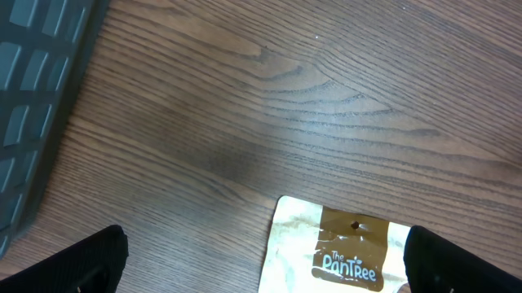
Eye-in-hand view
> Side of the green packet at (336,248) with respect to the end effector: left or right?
right
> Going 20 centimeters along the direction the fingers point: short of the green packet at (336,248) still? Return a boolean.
False
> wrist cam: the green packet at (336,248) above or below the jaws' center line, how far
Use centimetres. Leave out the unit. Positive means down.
+13.5
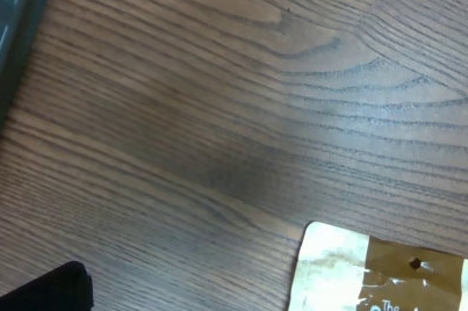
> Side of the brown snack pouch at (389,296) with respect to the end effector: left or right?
right
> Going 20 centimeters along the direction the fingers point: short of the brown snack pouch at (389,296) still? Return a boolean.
False
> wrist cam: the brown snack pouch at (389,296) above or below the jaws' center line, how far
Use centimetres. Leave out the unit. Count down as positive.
+13.6
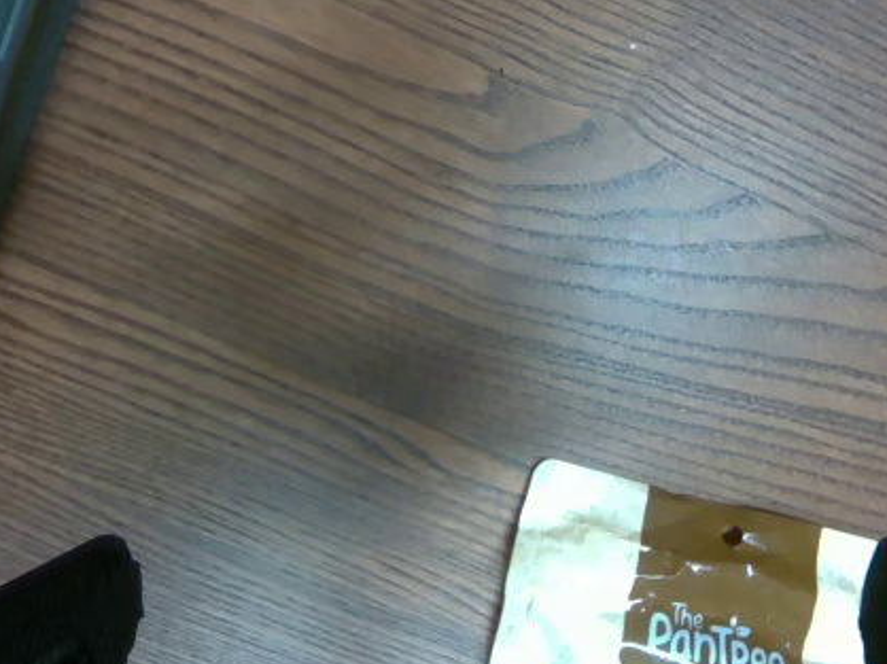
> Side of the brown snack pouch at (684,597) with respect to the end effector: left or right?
right
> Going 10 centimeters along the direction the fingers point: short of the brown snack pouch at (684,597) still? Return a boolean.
True
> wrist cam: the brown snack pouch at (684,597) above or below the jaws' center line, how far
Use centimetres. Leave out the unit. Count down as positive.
+13.6
